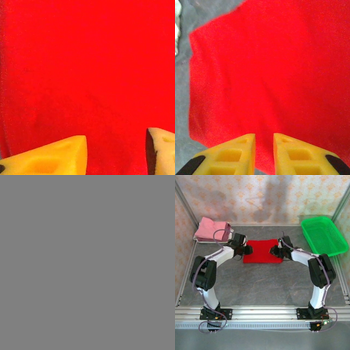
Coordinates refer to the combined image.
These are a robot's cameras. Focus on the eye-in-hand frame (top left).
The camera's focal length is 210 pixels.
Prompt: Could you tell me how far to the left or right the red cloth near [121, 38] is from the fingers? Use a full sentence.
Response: I need to move sideways to line up with the red cloth near [121, 38], and the move is 0.4 cm right.

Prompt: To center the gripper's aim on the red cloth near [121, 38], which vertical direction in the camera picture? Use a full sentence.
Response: In the wrist camera image, pointing straight at the red cloth near [121, 38] requires the gripper to move up.

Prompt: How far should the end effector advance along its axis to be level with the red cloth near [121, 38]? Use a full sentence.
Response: Moving straight along its axis, the tool tip reaches the level of the red cloth near [121, 38] after 10.0 cm.

